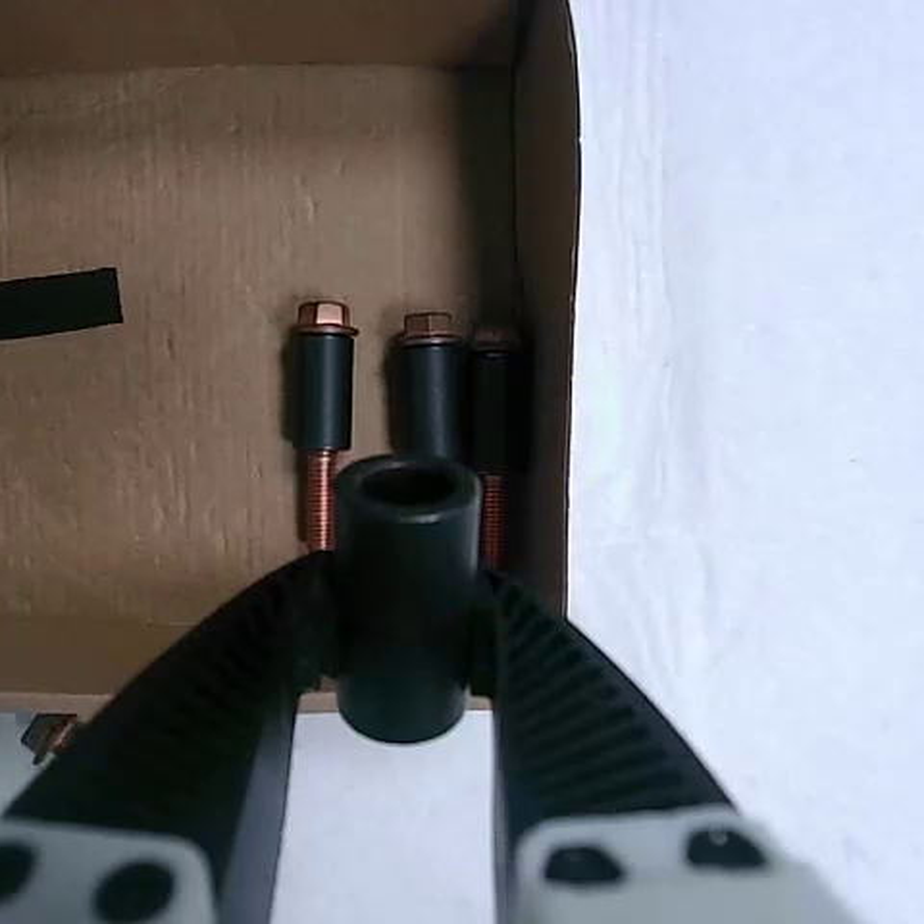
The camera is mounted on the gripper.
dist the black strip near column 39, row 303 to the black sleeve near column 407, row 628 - 196 mm.
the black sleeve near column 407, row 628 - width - 20 mm.
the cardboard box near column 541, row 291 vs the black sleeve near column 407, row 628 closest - The black sleeve.
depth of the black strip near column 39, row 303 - 264 mm.
